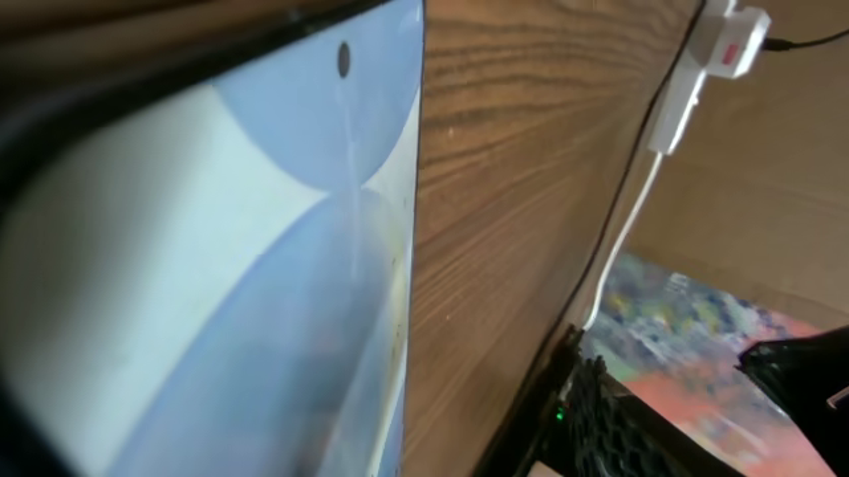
**The phone @ (207, 229) sits on which side of the fingers, left or right? Answer in JSON.**
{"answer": "left"}

